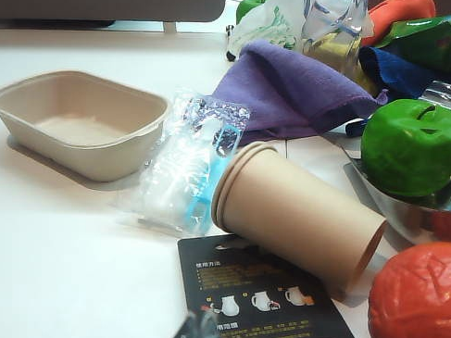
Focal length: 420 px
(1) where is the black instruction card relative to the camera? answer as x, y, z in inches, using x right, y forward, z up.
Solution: [0.6, 10.0, -3.5]
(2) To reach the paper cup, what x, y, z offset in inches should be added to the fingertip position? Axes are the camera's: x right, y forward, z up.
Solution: [1.8, 6.5, 0.3]
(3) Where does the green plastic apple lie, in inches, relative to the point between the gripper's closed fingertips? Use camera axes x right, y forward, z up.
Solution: [5.4, 8.9, 2.1]
